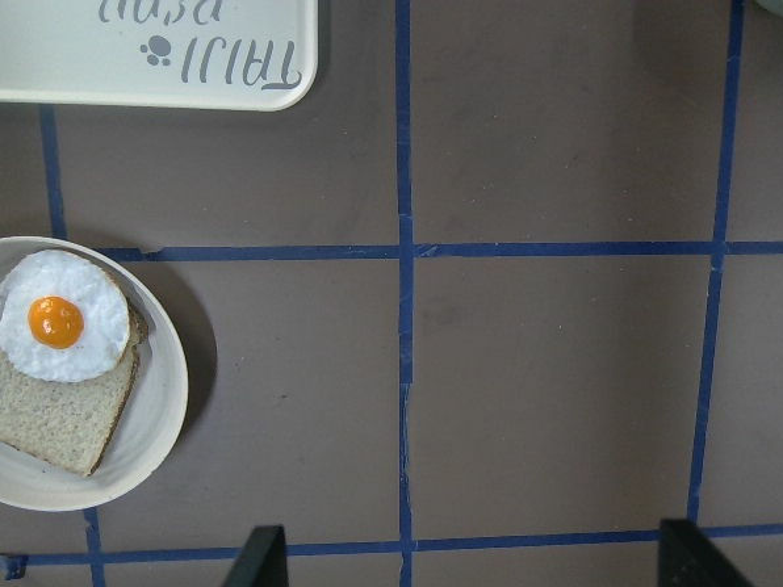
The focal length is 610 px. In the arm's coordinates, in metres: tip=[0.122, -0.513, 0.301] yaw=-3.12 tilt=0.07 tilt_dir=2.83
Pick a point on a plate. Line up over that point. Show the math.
Plate: at (33, 485)
Where the gripper would land: (414, 338)
Error right in the image ≈ -0.286 m
Error up in the image ≈ -0.100 m
Image right, in the arm's axes = (cos(yaw), sin(yaw)) = (cos(-3.12), sin(-3.12)) = (-1.000, -0.022)
Image up, in the arm's axes = (-sin(yaw), cos(yaw)) = (0.022, -1.000)
Move = error right × image right + error up × image up = -0.286 × (-1.000, -0.022) + (-0.100) × (0.022, -1.000) = (0.284, 0.106) m
Goal = tip + move = (0.122, -0.513) + (0.284, 0.106) = (0.406, -0.407) m
Distance to move = √(0.284² + 0.106²) = 0.303 m
Lined up before moving (within 0.02 m)? 0.303 ≥ 0.02, so no
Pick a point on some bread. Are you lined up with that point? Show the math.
Bread: at (62, 423)
Where the gripper would land: (414, 338)
Error right in the image ≈ -0.255 m
Error up in the image ≈ -0.051 m
Image right, in the arm's axes = (cos(yaw), sin(yaw)) = (cos(-3.12), sin(-3.12)) = (-1.000, -0.022)
Image up, in the arm's axes = (-sin(yaw), cos(yaw)) = (0.022, -1.000)
Move = error right × image right + error up × image up = -0.255 × (-1.000, -0.022) + (-0.051) × (0.022, -1.000) = (0.254, 0.057) m
Goal = tip + move = (0.122, -0.513) + (0.254, 0.057) = (0.376, -0.456) m
Distance to move = √(0.254² + 0.057²) = 0.260 m
Lined up (within 0.02 m)? 0.260 ≥ 0.02, so no
